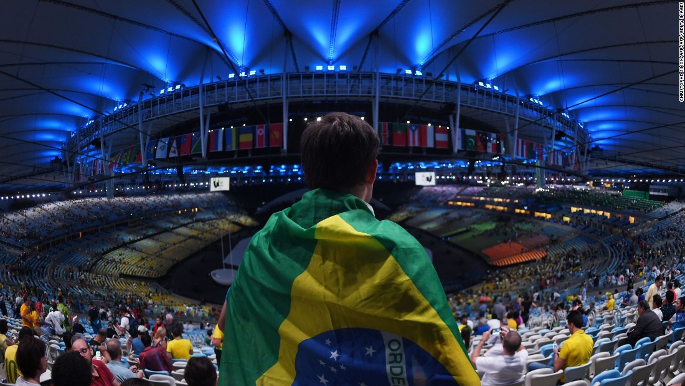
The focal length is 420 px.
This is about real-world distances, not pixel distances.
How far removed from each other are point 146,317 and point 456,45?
22.0m

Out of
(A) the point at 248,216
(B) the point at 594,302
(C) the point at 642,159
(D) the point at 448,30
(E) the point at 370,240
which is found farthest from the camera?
(C) the point at 642,159

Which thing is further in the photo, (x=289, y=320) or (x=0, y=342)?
(x=0, y=342)

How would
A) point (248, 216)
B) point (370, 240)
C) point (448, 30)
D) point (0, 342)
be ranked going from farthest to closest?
point (248, 216), point (448, 30), point (0, 342), point (370, 240)

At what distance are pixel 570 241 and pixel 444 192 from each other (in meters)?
14.4

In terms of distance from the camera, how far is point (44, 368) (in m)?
3.45

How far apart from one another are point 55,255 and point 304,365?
115 feet

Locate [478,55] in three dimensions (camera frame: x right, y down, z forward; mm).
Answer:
(7955, -8009, 24469)

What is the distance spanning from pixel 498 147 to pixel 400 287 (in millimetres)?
26569

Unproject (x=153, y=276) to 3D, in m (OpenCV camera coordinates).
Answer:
(-13.89, 6.13, 30.75)

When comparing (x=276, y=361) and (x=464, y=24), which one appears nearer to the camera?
(x=276, y=361)

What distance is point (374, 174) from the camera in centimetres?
127

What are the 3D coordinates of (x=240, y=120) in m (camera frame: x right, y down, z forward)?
(-6.97, -4.96, 28.47)

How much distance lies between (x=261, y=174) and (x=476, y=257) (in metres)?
19.4

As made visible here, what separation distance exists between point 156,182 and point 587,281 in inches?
921

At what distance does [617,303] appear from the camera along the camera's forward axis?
1239 centimetres

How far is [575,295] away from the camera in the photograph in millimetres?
16391

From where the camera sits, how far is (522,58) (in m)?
23.5

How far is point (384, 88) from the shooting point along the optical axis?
76.8 feet

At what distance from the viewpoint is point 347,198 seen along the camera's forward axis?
112 centimetres

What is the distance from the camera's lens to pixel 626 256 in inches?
962

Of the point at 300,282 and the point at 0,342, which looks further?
the point at 0,342

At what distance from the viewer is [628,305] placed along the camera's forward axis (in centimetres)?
1077
